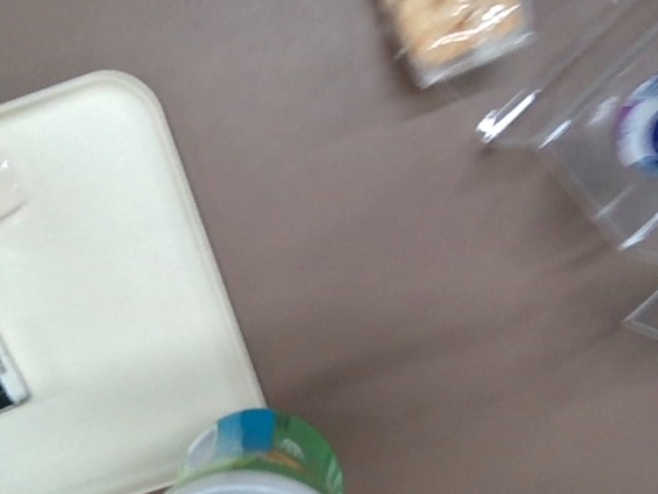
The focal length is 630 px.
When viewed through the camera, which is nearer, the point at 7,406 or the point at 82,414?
the point at 7,406

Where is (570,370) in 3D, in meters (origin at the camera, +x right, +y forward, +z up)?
(0.167, 0.440, -0.086)

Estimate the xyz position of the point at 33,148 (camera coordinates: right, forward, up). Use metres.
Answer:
(-0.187, 0.396, 0.062)

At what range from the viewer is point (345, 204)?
417 mm

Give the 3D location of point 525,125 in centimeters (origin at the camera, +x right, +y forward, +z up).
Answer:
(12.6, 42.0, 7.7)

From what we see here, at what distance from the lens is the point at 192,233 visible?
16.07 inches

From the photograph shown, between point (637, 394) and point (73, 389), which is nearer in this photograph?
point (73, 389)

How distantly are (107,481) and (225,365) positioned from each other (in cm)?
11.9

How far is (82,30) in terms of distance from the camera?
394 millimetres

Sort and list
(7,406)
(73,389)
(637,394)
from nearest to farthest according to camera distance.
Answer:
(7,406)
(73,389)
(637,394)

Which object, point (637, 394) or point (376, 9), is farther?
point (637, 394)

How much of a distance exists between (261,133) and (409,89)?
0.319 ft

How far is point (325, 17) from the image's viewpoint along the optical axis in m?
0.404

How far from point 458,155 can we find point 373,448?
0.680ft

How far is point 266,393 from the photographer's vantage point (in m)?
0.425

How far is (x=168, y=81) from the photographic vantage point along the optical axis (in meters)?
0.401

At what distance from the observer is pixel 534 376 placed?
1.437ft

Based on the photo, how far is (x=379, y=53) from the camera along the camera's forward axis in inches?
16.09

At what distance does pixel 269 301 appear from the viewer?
1.376ft

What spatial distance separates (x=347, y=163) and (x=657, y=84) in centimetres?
17.7

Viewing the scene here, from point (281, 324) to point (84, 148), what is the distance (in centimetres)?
16.9

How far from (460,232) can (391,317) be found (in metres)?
0.072

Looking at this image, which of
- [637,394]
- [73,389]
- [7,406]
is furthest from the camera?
[637,394]
